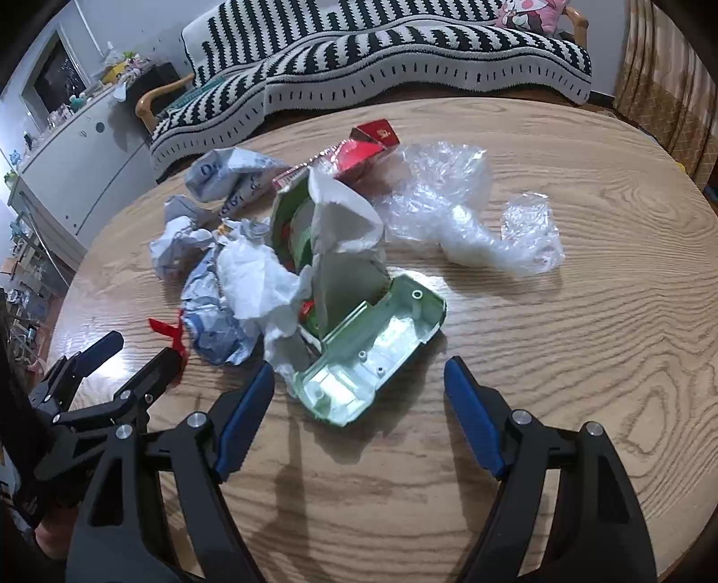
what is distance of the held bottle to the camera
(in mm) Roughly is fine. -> This photo doesn't show any held bottle.
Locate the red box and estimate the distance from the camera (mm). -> (370, 143), 160 mm
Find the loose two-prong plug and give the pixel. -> I don't see any loose two-prong plug in this image.
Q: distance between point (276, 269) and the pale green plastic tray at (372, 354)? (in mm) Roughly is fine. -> Straight line: 61 mm.
